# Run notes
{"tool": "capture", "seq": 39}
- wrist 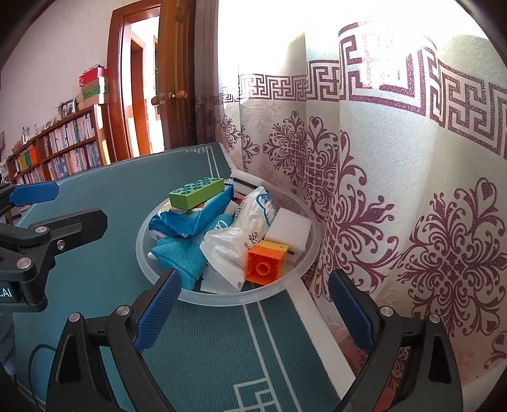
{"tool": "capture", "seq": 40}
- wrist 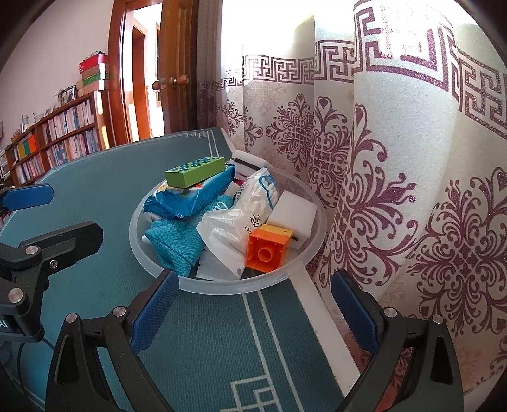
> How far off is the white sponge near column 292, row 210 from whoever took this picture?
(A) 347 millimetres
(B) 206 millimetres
(B) 206 millimetres
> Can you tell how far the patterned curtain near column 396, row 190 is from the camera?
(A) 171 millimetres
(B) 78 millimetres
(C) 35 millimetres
(B) 78 millimetres
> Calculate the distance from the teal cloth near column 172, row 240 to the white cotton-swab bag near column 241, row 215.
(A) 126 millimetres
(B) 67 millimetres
(B) 67 millimetres
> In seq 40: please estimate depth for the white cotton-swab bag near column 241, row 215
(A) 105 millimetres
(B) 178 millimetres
(B) 178 millimetres
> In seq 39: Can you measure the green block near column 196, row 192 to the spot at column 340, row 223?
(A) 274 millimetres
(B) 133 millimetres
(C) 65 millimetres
(B) 133 millimetres
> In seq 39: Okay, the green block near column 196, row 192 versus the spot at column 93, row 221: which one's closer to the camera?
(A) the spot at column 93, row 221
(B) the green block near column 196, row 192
(A) the spot at column 93, row 221
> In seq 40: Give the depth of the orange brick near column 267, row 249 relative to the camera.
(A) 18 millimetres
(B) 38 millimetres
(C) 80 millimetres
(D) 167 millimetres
(D) 167 millimetres
